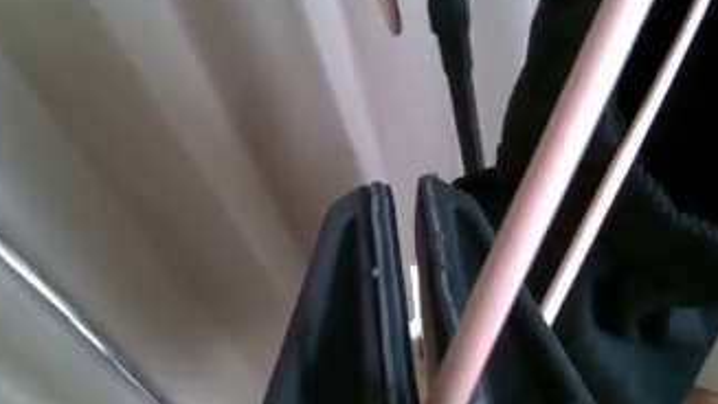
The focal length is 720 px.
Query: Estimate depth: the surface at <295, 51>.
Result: 79.0 cm
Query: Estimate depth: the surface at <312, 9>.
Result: 77.7 cm
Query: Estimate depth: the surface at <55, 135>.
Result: 67.3 cm
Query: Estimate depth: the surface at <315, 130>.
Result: 86.7 cm
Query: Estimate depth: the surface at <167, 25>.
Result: 68.8 cm
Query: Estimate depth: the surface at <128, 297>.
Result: 81.4 cm
